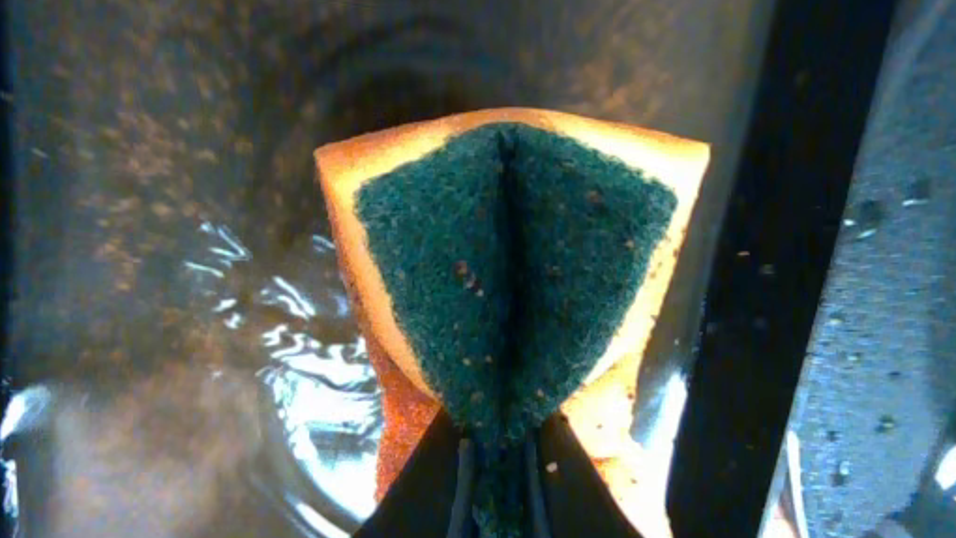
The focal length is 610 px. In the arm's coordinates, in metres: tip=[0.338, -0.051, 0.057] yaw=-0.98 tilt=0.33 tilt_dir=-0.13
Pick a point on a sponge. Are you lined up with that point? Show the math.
Sponge: at (512, 210)
Going straight down, the gripper lands at: (492, 426)
Offset right in the picture ~ 0.002 m
Offset up in the picture ~ 0.035 m
Picture right, in the arm's axes = (cos(yaw), sin(yaw)) = (cos(-0.98), sin(-0.98)) = (0.557, -0.830)
Picture up, in the arm's axes = (-sin(yaw), cos(yaw)) = (0.830, 0.557)
Move = offset right * picture right + offset up * picture up = 0.002 * (0.557, -0.830) + 0.035 * (0.830, 0.557) = (0.030, 0.018) m
Goal = tip + move = (0.338, -0.051) + (0.030, 0.018) = (0.368, -0.033) m
Distance to move = sqrt(0.030**2 + 0.018**2) = 0.035 m
Lined up (within 0.02 m)? 0.035 >= 0.02, so no
